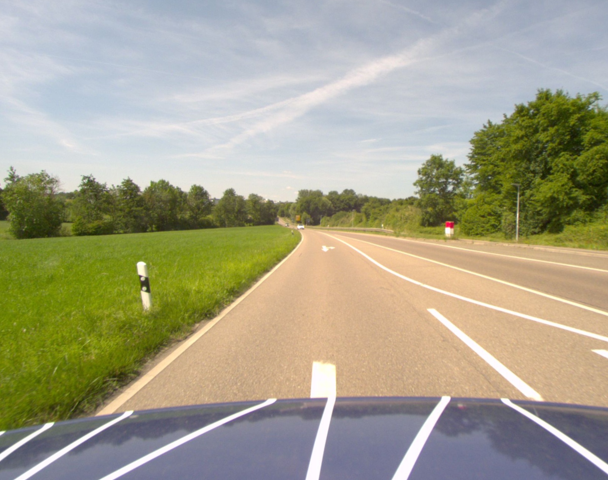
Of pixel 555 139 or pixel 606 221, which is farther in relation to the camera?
pixel 555 139

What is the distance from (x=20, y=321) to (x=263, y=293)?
4465 mm

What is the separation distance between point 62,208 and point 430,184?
71013 millimetres

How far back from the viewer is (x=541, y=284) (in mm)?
7962

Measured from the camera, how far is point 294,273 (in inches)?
465

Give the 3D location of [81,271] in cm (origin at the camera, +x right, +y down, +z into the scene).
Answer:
(-727, 104, 1201)

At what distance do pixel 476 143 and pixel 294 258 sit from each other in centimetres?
2544

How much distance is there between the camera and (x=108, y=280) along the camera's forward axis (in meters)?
10.2

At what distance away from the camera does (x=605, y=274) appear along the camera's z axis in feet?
30.6

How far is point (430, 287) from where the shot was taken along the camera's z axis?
838 cm

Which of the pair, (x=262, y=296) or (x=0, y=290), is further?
(x=0, y=290)

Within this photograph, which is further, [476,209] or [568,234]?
[476,209]

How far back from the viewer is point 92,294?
834cm

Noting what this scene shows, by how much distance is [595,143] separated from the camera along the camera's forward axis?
20299 millimetres

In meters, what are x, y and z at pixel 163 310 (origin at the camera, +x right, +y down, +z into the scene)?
(-2.26, 1.15, 5.84)

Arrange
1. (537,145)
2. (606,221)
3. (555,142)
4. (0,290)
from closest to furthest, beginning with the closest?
(0,290)
(606,221)
(555,142)
(537,145)

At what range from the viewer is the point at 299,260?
51.5ft

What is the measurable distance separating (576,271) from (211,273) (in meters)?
11.5

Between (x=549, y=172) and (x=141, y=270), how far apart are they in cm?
2893

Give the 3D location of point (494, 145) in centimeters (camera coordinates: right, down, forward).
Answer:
(1931, -948, 3212)

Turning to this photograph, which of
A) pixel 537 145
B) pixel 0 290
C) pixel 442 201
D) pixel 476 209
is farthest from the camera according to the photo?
pixel 442 201

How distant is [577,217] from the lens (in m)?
19.5

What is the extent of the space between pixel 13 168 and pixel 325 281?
3336 inches
